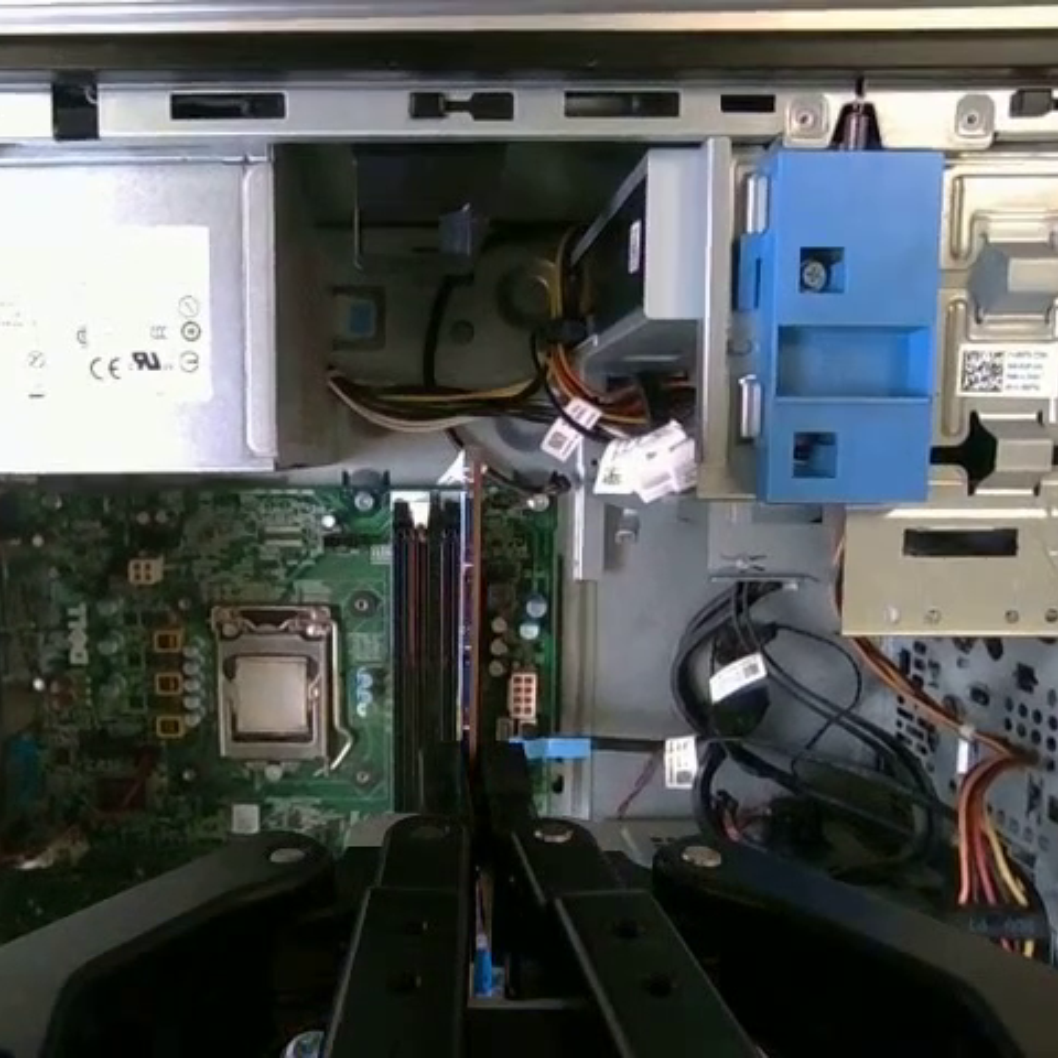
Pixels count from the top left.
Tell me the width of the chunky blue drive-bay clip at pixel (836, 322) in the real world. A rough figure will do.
4 cm.
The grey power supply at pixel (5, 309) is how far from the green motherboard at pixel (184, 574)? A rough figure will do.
17 cm.
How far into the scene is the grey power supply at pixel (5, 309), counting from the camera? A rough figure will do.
22 cm.
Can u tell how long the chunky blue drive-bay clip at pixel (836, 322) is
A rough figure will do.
8 cm.
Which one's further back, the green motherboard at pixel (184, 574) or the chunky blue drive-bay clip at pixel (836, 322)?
The green motherboard.
